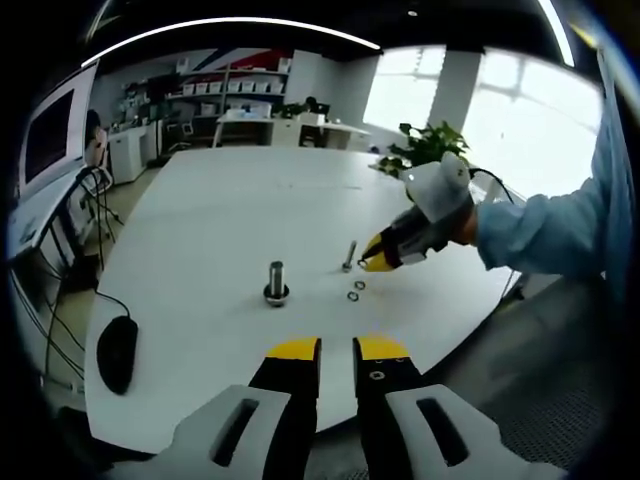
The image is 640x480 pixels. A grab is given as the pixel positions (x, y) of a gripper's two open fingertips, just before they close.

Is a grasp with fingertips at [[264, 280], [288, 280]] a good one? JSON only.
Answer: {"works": true}

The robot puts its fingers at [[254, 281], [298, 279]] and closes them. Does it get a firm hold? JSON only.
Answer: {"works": true}

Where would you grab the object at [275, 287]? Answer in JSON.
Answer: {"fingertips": [[264, 284], [288, 280]]}

